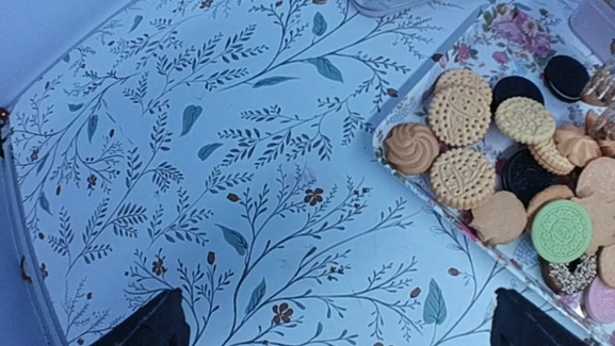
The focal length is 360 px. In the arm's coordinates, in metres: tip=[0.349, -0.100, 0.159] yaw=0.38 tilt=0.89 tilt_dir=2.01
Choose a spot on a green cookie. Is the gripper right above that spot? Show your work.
Green cookie: at (562, 226)
Spot straight below the gripper: (355, 301)
Gap right in the image ≈ 0.143 m
Gap up in the image ≈ 0.039 m
Image right, in the arm's axes = (cos(yaw), sin(yaw)) = (cos(0.38), sin(0.38)) = (0.929, 0.371)
Image up, in the arm's axes = (-sin(yaw), cos(yaw)) = (-0.371, 0.929)
Move = gap right × image right + gap up × image up = 0.143 × (0.929, 0.371) + 0.039 × (-0.371, 0.929) = (0.118, 0.089) m
New position = tip + move = (0.349, -0.100) + (0.118, 0.089) = (0.467, -0.011) m
Distance to move = √(0.118² + 0.089²) = 0.148 m
Lined up (within 0.02 m)? 0.148 ≥ 0.02, so no
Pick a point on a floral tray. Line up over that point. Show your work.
Floral tray: at (505, 43)
Spot straight below the gripper: (355, 301)
Gap right in the image ≈ 0.148 m
Gap up in the image ≈ 0.216 m
Image right, in the arm's axes = (cos(yaw), sin(yaw)) = (cos(0.38), sin(0.38)) = (0.929, 0.371)
Image up, in the arm's axes = (-sin(yaw), cos(yaw)) = (-0.371, 0.929)
Move = gap right × image right + gap up × image up = 0.148 × (0.929, 0.371) + 0.216 × (-0.371, 0.929) = (0.057, 0.256) m
New position = tip + move = (0.349, -0.100) + (0.057, 0.256) = (0.406, 0.156) m
Distance to move = √(0.057² + 0.256²) = 0.262 m
Lined up before the move (within 0.02 m)? 0.262 ≥ 0.02, so no
